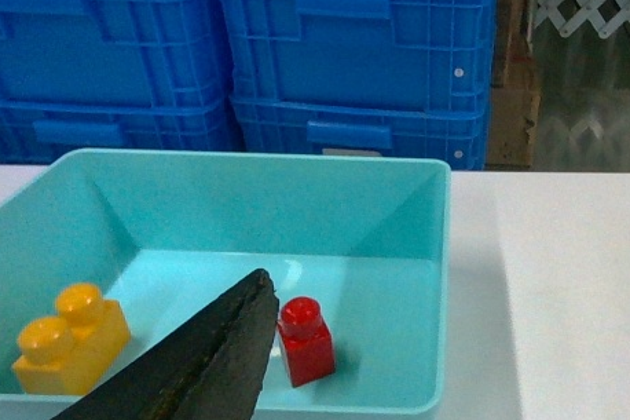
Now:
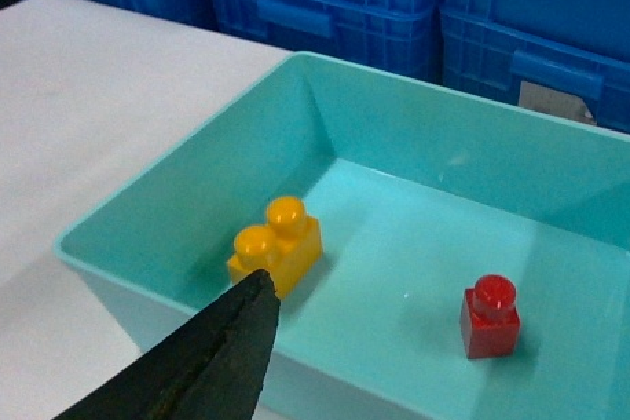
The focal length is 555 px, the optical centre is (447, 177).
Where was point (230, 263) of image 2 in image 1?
[17, 365]
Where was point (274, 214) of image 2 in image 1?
[64, 303]
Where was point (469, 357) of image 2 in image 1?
[295, 385]
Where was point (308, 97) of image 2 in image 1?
[94, 192]
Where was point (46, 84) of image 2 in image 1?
out of view
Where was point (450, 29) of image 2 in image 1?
[244, 115]
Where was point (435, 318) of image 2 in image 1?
hidden
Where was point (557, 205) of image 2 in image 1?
[359, 236]
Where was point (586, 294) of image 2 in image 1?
[398, 304]
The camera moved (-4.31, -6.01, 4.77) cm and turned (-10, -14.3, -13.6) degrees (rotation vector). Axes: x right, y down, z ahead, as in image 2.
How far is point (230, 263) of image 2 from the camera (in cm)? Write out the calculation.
Match in image 1: (17, 365)
Lens distortion: small
With the camera's turn undone = (17, 365) rotated by (10, 14.3, 13.6) degrees = (198, 171)
Shift in y = 171 - 263 = -92 px
Pixels from centre = 171 - 177 = -6 px
Depth = (focal length × move down - pixels from centre × move ahead) / shift = (555 × (-6.01) - (-6) × 4.77) / (-92) = (-3335.55 - (-28.62)) / (-92) = -3306.93 / (-92) = 35.9 cm
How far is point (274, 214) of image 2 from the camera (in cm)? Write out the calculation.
Match in image 1: (64, 303)
Lens distortion: small
With the camera's turn undone = (64, 303) rotated by (10, 14.3, 13.6) degrees = (238, 130)
Shift in y = 130 - 214 = -84 px
Pixels from centre = 130 - 177 = -47 px
Depth = (focal length × move down - pixels from centre × move ahead) / shift = (555 × (-6.01) - (-47) × 4.77) / (-84) = (-3335.55 - (-224.19)) / (-84) = -3111.36 / (-84) = 37.0 cm
